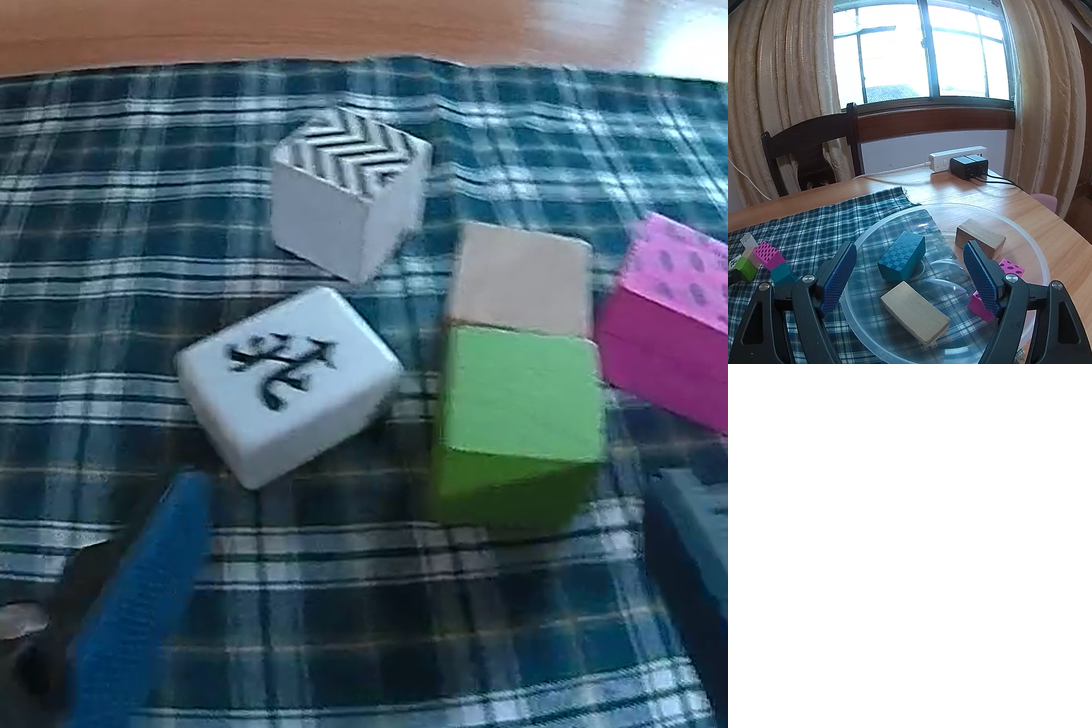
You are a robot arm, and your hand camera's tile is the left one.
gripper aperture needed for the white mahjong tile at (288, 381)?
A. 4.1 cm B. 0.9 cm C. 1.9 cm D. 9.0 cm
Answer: A
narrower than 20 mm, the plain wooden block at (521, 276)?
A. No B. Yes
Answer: A
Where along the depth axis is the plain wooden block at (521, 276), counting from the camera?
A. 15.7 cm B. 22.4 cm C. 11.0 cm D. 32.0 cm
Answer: A
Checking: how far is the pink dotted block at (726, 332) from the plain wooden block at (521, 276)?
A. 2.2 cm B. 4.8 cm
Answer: B
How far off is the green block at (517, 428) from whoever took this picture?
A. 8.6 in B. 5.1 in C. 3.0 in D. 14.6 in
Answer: B
